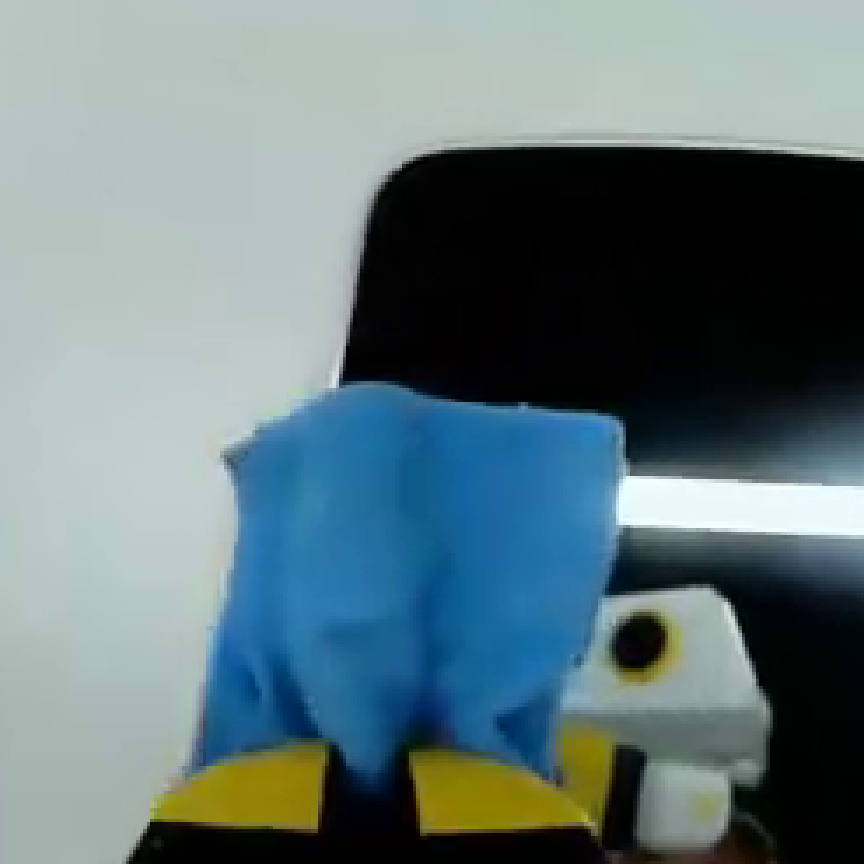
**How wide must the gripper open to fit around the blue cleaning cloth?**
Approximately 6.0 centimetres

